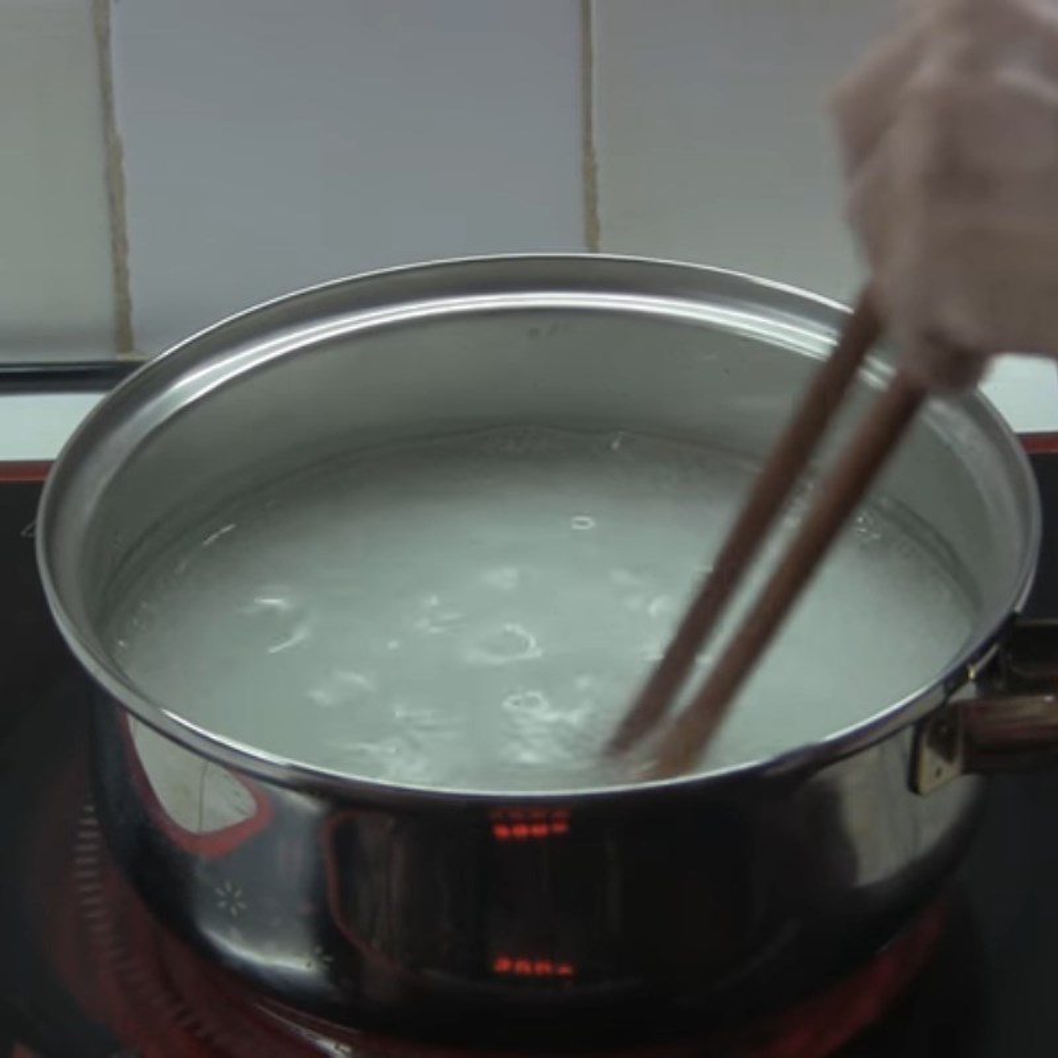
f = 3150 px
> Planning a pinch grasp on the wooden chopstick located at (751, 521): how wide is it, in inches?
0.3 inches
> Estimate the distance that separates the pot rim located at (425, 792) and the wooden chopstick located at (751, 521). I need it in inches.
5.1 inches
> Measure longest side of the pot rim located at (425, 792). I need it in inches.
8.1 inches
